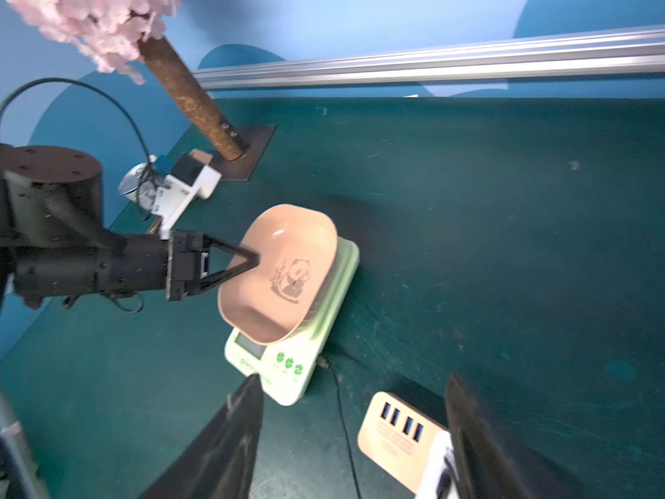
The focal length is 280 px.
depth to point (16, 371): 57 centimetres
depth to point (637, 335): 23 centimetres
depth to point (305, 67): 52 centimetres
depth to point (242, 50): 60 centimetres
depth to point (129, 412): 42 centimetres
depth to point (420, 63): 40 centimetres
